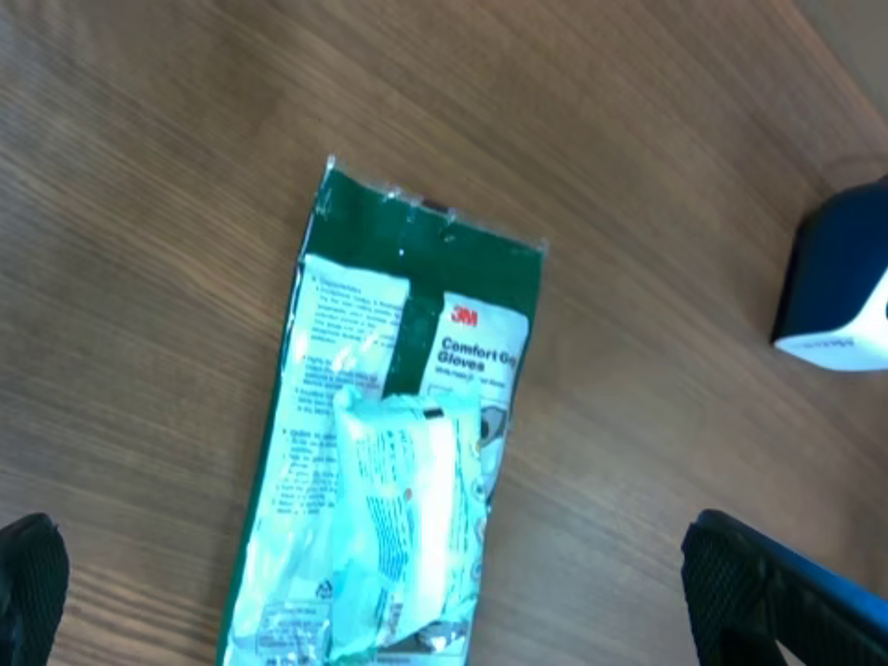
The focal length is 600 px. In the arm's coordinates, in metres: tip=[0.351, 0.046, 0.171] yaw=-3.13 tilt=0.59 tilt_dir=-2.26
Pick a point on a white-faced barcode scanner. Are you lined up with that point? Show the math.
White-faced barcode scanner: pixel (877, 283)
Spot straight below the gripper: (209, 401)
Error right in the image ≈ 0.378 m
Error up in the image ≈ 0.063 m
Image right, in the arm's axes = (cos(yaw), sin(yaw)) = (cos(-3.13), sin(-3.13)) = (-1.000, -0.012)
Image up, in the arm's axes = (-sin(yaw), cos(yaw)) = (0.012, -1.000)
Move = error right × image right + error up × image up = 0.378 × (-1.000, -0.012) + 0.063 × (0.012, -1.000) = (-0.377, -0.068) m
New position = tip + move = (0.351, 0.046) + (-0.377, -0.068) = (-0.026, -0.022) m
Length of the move = √((-0.377)² + (-0.068)²) = 0.383 m
Lined up (within 0.02 m)? 0.383 ≥ 0.02, so no
